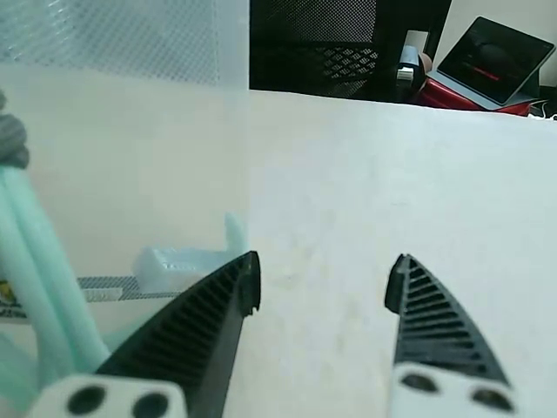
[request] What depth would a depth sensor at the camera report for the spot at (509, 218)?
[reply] I'd say 30.4 centimetres.
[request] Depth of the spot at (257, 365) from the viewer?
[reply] Around 21.2 centimetres.
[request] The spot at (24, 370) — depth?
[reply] Around 20.3 centimetres.
